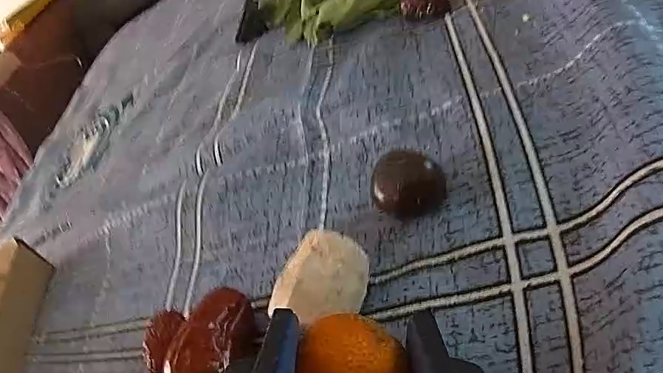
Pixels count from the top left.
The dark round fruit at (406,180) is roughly 2.6 centimetres across.
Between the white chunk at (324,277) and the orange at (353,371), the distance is 3.6 centimetres.
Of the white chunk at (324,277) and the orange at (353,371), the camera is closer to the orange.
